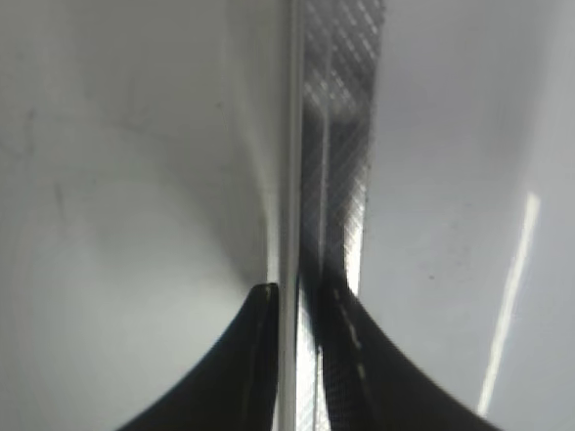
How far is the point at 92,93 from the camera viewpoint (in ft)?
0.339

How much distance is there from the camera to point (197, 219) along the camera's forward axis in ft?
0.382

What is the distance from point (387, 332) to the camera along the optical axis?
13.3 centimetres

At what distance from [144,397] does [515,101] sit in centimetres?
12.3

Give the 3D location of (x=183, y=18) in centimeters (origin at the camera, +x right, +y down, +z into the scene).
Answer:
(-2.1, -4.1, 9.8)

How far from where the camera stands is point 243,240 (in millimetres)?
119

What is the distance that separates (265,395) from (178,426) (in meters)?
0.027

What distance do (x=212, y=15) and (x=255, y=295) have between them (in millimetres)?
61

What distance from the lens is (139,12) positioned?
0.097m

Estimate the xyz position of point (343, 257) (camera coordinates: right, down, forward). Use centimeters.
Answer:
(1.4, 1.1, 12.1)

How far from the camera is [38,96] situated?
10.3 centimetres

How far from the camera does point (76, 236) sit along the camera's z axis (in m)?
0.117

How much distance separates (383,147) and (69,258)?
0.266ft

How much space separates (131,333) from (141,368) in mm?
12

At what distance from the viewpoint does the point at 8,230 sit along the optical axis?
0.116m

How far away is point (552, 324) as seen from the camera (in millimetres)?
133

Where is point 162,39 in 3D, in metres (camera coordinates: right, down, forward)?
(-0.026, -0.037, 0.099)

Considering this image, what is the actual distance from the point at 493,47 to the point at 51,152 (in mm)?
100
